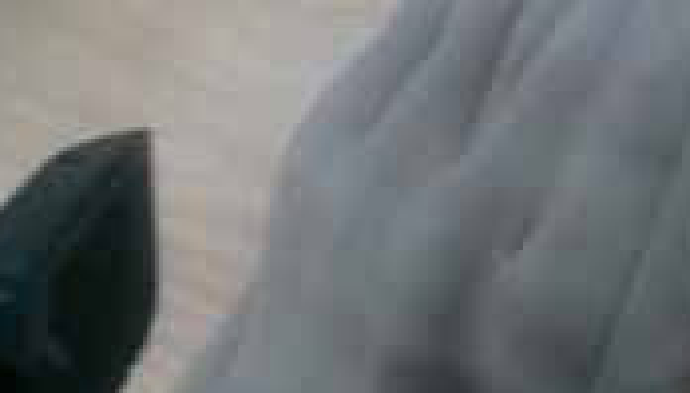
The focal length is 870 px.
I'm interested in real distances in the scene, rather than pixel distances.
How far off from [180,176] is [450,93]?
0.08 metres

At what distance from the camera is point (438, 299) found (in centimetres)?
14.5

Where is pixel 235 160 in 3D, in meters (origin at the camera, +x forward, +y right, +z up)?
(0.209, -0.026, 0.009)

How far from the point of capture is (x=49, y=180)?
91 mm

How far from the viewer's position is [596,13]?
0.16 meters

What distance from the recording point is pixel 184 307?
0.20m

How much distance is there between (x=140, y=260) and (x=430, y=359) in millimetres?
60

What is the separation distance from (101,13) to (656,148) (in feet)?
0.57

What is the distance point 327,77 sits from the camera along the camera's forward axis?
8.38 inches

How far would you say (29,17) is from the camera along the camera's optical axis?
0.829 feet

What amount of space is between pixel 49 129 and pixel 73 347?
163 mm

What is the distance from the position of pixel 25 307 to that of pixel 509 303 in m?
0.09

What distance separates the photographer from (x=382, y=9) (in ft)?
0.71

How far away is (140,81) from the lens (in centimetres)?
22.9

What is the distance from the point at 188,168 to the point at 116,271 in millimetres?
122

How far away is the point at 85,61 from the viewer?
23.8 centimetres

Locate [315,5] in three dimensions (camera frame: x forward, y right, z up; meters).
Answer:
(0.224, -0.008, 0.050)

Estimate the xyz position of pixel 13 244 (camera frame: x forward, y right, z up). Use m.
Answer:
(0.078, -0.030, -0.004)
